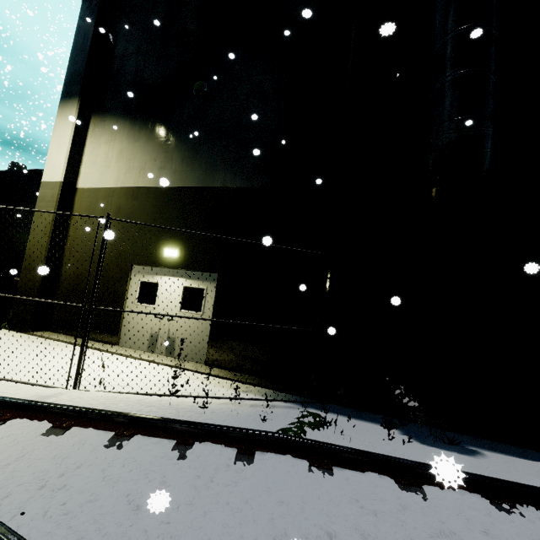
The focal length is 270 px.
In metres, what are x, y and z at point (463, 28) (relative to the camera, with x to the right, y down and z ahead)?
(3.29, -4.11, 4.59)

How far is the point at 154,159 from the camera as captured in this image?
8.66 metres

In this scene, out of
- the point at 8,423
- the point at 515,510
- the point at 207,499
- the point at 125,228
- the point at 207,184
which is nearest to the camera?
the point at 207,499

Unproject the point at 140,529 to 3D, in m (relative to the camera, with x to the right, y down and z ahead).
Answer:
(-0.93, 1.86, 1.94)

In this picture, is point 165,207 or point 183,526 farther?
point 165,207

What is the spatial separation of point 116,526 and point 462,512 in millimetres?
2999

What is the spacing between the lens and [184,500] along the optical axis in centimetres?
227

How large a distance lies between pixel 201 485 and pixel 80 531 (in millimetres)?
924

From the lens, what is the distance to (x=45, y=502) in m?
2.09

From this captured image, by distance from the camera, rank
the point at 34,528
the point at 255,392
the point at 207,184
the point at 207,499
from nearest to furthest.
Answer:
the point at 34,528, the point at 207,499, the point at 255,392, the point at 207,184

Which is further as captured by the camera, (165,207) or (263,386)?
(165,207)

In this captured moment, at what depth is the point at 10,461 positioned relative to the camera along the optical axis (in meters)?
2.50

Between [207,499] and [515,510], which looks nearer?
[207,499]

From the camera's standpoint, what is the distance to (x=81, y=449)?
9.18 feet

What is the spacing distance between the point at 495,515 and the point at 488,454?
6.29 ft

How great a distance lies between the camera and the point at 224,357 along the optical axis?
705cm

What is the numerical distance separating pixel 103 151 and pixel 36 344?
650 centimetres

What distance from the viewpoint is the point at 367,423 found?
4.92 meters

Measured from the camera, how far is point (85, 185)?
30.8ft

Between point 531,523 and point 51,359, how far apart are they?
8483mm

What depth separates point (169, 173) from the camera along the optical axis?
27.6 feet

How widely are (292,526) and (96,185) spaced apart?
10584mm

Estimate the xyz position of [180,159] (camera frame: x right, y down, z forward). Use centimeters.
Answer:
(-276, -341, 836)
